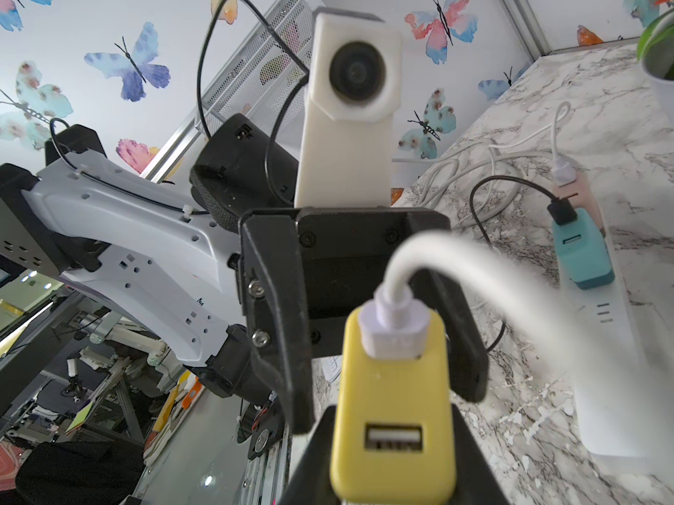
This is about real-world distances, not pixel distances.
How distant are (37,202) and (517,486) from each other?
416mm

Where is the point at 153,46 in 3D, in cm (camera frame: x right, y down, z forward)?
(-33.7, -36.1, 64.0)

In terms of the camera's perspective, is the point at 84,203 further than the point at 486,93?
No

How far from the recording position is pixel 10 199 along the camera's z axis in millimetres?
283

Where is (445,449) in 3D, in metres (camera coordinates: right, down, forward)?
(0.022, 0.037, 0.062)

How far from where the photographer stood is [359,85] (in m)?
0.107

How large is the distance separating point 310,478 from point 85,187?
0.292 metres

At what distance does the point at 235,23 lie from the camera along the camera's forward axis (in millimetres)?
623

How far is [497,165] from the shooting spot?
0.465 metres

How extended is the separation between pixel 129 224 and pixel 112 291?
145 mm

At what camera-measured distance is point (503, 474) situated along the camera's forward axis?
22.0cm

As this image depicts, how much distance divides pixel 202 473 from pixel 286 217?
0.658m

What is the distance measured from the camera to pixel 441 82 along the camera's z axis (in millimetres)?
662

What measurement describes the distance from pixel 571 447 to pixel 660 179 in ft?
0.780

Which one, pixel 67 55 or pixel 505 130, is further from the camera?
pixel 67 55

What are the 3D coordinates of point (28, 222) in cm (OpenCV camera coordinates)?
(-25.2, -2.4, 30.2)

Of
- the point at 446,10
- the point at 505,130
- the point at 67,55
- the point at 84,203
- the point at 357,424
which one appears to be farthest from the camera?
the point at 67,55

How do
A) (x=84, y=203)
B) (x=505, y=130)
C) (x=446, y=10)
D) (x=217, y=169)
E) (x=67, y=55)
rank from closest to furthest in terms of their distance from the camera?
(x=217, y=169), (x=84, y=203), (x=505, y=130), (x=446, y=10), (x=67, y=55)

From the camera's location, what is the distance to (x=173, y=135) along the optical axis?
0.656 m

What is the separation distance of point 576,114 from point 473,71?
327 mm

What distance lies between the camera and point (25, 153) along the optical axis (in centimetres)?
71.4

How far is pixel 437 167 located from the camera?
2.078 ft
